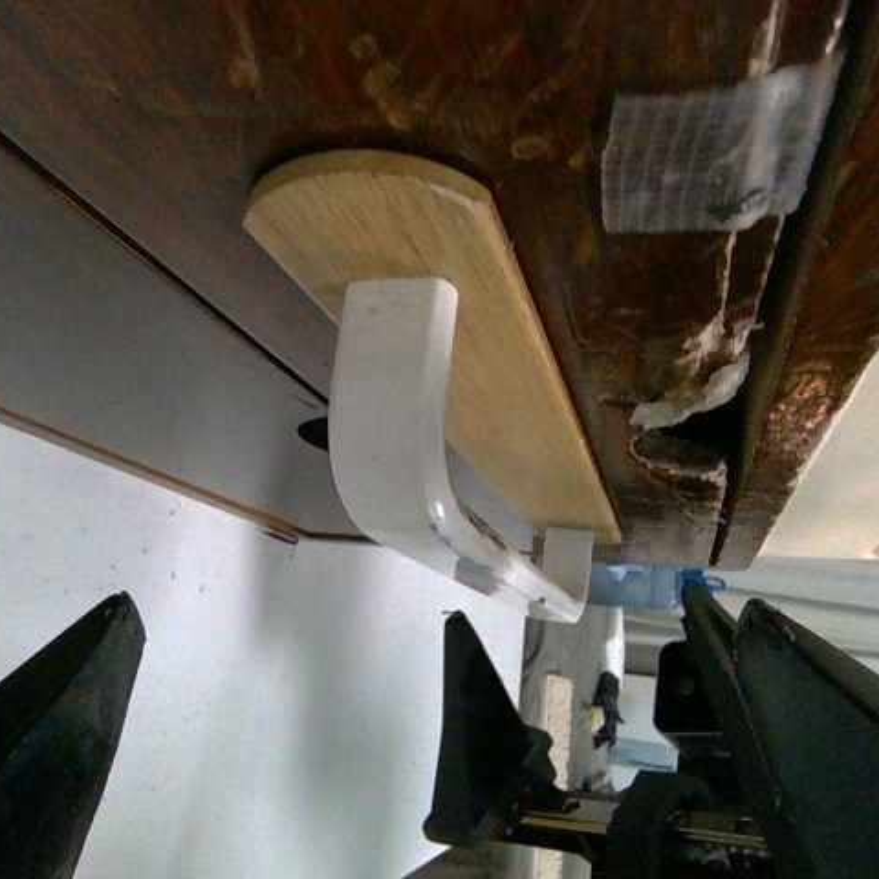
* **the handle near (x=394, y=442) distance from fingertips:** 2.8cm
